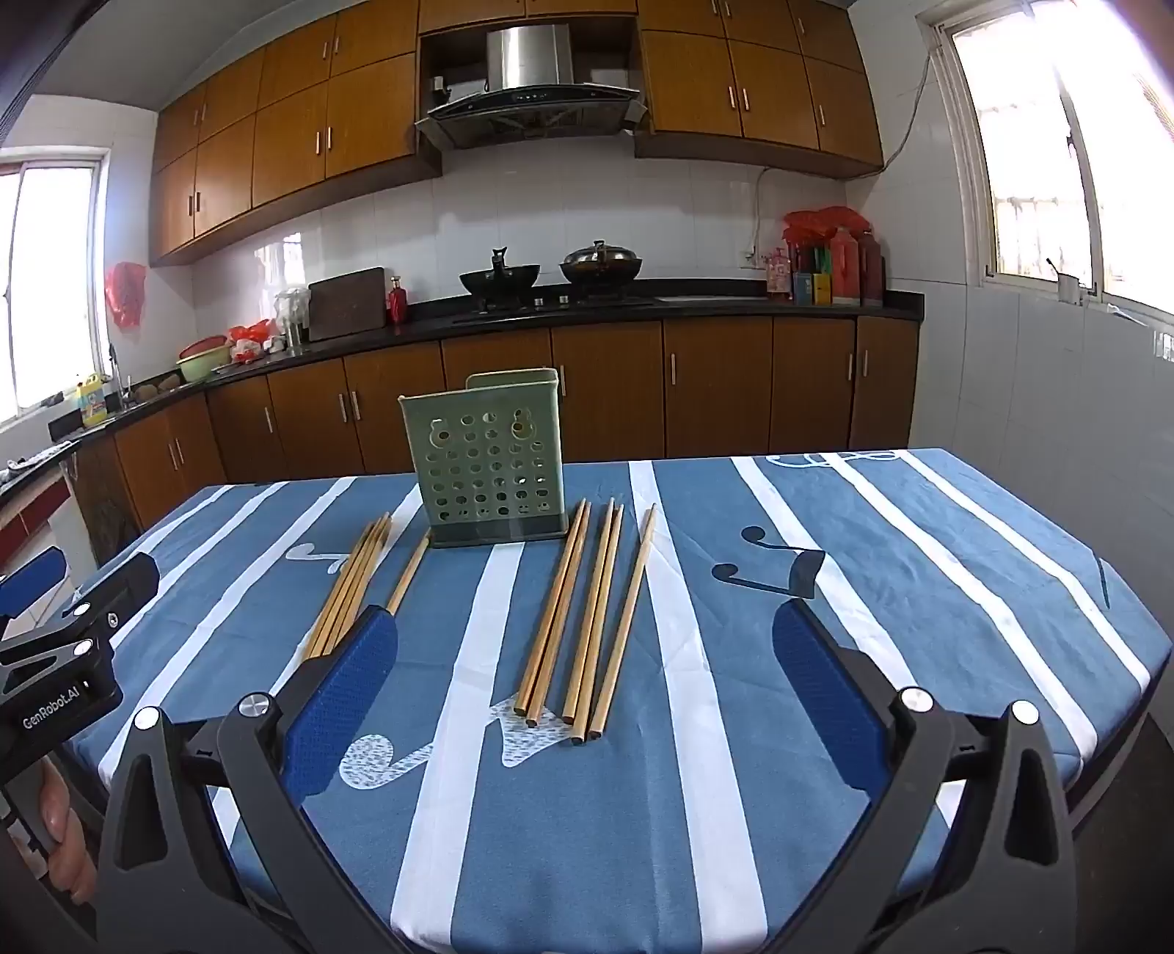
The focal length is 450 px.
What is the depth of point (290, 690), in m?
0.068
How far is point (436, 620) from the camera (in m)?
0.305
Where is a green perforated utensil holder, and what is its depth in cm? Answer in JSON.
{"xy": [486, 452], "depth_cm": 37.0}
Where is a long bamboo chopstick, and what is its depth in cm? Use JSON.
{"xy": [650, 521], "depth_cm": 41.7}
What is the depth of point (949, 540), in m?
0.334
